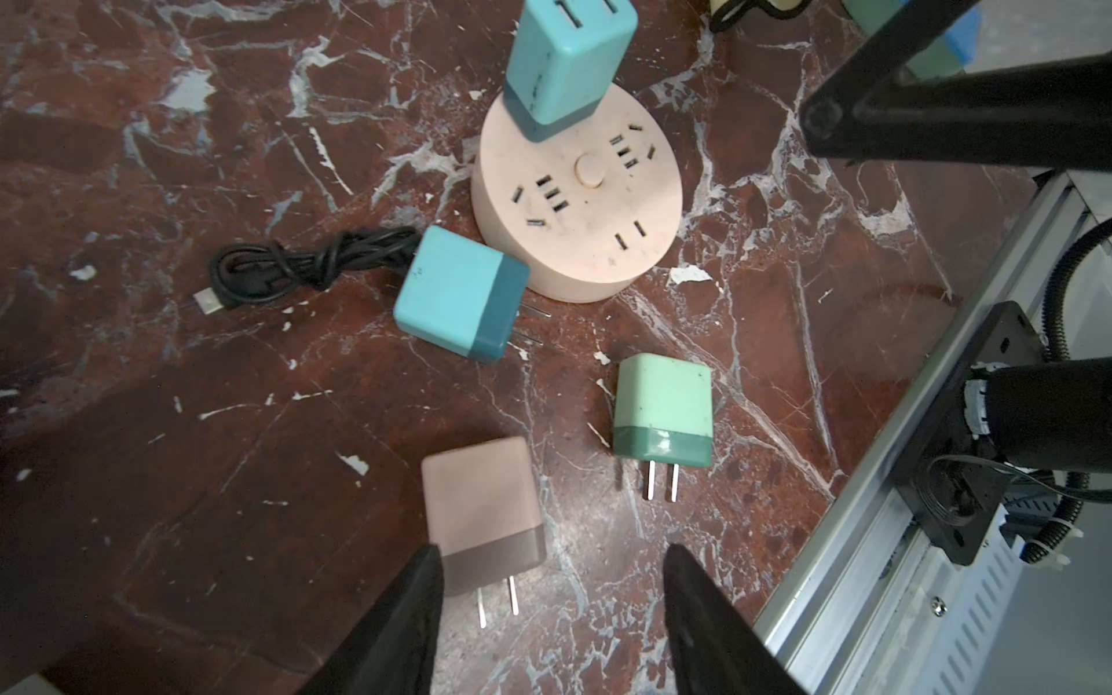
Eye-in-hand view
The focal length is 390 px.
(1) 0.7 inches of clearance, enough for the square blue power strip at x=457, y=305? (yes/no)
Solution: no
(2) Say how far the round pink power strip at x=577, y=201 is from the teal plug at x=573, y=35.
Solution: 2.3 inches
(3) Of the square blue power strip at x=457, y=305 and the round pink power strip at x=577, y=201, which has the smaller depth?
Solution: the square blue power strip
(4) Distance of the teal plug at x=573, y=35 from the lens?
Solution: 5.2 inches
